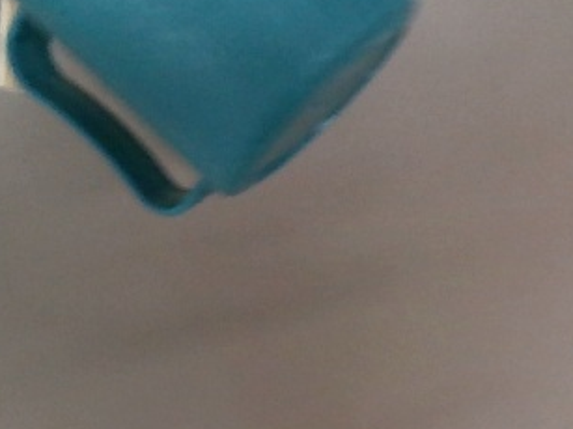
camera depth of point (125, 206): 45.9 centimetres
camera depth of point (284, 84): 19.9 centimetres
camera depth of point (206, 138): 21.3 centimetres
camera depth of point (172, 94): 20.7 centimetres
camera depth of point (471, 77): 46.0 centimetres
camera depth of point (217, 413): 50.9 centimetres
